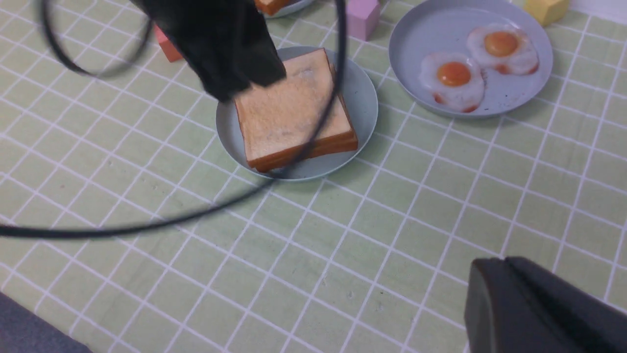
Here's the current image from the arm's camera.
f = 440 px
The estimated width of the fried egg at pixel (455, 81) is 7 cm.
